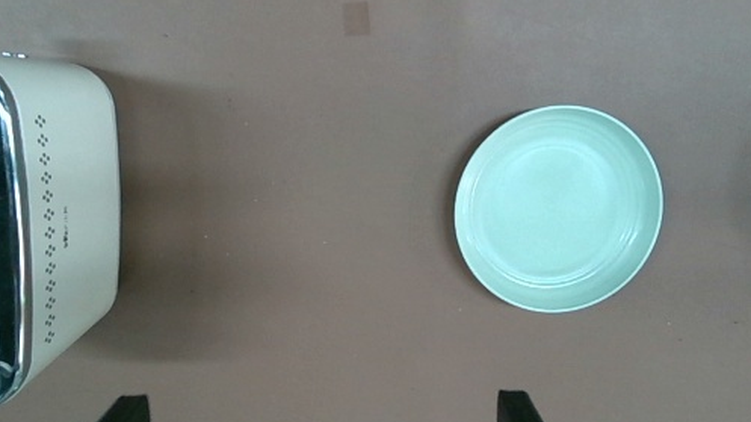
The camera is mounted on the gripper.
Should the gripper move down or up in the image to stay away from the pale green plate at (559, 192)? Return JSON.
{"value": "down"}
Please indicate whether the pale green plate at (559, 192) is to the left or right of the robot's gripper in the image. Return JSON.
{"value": "right"}
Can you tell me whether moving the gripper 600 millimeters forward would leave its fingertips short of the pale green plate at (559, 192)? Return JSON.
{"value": false}
